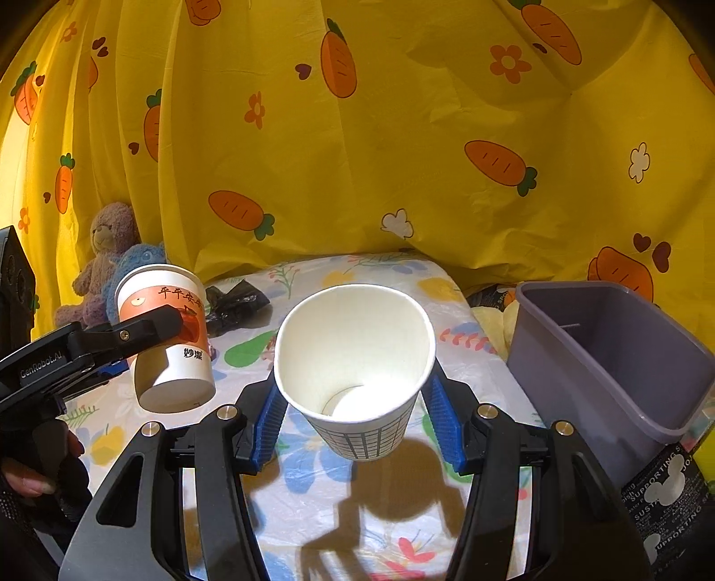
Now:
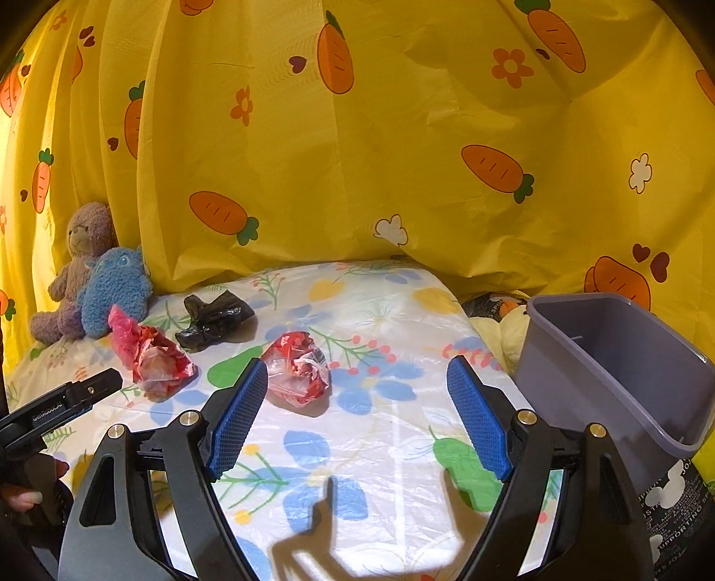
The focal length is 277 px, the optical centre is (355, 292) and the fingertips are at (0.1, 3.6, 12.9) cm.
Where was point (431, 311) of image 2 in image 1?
[433, 298]
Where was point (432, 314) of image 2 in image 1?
[434, 302]
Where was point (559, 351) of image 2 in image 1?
[548, 338]
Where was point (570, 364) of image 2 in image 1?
[559, 351]
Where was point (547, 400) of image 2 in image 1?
[538, 385]
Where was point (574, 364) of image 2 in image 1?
[562, 351]
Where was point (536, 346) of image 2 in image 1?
[529, 332]
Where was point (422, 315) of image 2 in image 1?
[424, 302]
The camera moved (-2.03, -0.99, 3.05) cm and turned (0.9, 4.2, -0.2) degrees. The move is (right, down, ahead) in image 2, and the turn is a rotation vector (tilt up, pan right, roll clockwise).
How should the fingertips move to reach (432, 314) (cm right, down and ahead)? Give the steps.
Same point in image 1: (434, 302)
Lens distortion: small
Corrected for the turn = (434, 302) rotated by (-0.9, -4.2, 0.2) degrees = (412, 306)
Shift in x = 412 - 432 = -20 px
Pixels from centre = 412 - 355 = 57 px
Depth = (focal length * move right - pixels from centre * move ahead) / shift = (277 * (-2.03) - 57 * 3.05) / (-20) = (-562.31 - 173.85) / (-20) = -736.16 / (-20) = 36.8 cm
Right of the camera ≈ 10.6 cm
Down from the camera ≈ 3.1 cm
From the fingertips = (right, down, depth) - fingertips = (10.6, 3.1, 36.8) - (0.1, 3.6, 12.9) = (10.5, -0.5, 23.9) cm
Between the fingers? no
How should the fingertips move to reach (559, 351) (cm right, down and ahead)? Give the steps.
Same point in image 1: (548, 338)
Lens distortion: too large to triangulate
Depth ≈ 18.2 cm
Right of the camera ≈ 17.2 cm
Down from the camera ≈ 5.0 cm
From the fingertips = (right, down, depth) - fingertips = (17.2, 5.0, 18.2) - (0.1, 3.6, 12.9) = (17.1, 1.4, 5.3) cm
Between the fingers? no
